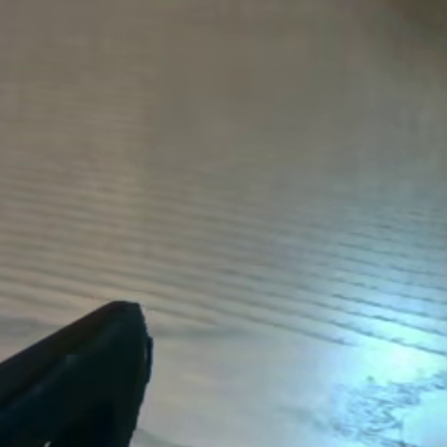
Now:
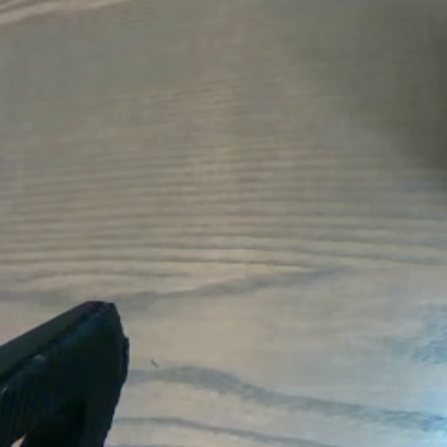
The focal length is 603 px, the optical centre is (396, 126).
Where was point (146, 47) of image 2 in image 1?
[35, 30]
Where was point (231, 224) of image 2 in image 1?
[131, 264]
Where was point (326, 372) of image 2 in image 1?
[223, 430]
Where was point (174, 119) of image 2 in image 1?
[68, 129]
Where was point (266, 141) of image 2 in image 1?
[179, 180]
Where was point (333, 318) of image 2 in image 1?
[236, 380]
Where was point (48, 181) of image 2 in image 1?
out of view
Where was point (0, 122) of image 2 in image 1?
out of view
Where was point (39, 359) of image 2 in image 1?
on the gripper
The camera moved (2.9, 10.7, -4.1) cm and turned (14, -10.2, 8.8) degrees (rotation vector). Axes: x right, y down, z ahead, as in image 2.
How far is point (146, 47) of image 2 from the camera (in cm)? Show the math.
Same point in image 1: (35, 30)
Lens distortion: small
With the camera's turn undone = (35, 30) rotated by (-14, 10.2, -8.8) degrees = (169, 224)
Disparity in y = 224 − 47 = 177 px
Pixels from centre = 224 − 126 = 98 px
Depth = (focal length × move down − pixels from centre × move ahead) / disparity = (603 × 10.7 − 98 × (-4.1)) / 177 = (6452.1 − (-401.8)) / 177 = 6853.9 / 177 = 38.7 cm
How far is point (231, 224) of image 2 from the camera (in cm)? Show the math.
Same point in image 1: (131, 264)
Lens distortion: small
With the camera's turn undone = (131, 264) rotated by (-14, 10.2, -8.8) degrees = (268, 452)
Disparity in y = 452 − 224 = 228 px
Pixels from centre = 452 − 126 = 326 px
Depth = (focal length × move down − pixels from centre × move ahead) / disparity = (603 × 10.7 − 326 × (-4.1)) / 228 = (6452.1 − (-1336.6)) / 228 = 7788.7 / 228 = 34.2 cm
